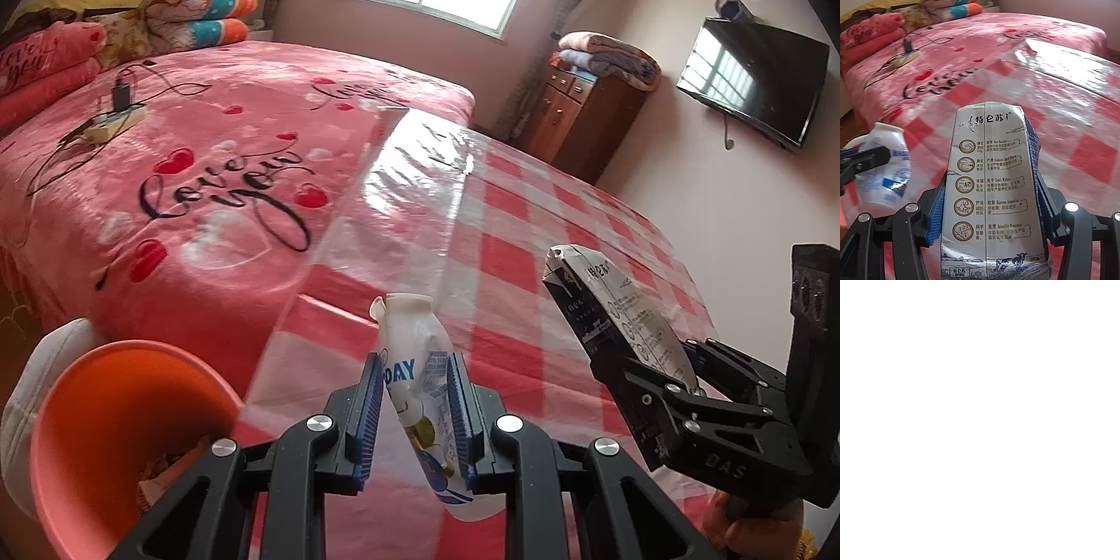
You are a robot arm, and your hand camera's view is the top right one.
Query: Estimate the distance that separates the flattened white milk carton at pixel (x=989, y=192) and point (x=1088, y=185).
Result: 12.4 cm
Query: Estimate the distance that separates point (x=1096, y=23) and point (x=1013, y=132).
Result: 264.2 cm
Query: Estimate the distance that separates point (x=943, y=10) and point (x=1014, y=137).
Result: 199.2 cm
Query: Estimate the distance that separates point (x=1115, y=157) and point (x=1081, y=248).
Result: 17.6 cm
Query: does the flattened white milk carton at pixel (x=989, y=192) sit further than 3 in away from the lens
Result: yes
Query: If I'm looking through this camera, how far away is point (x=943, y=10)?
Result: 145.7 cm
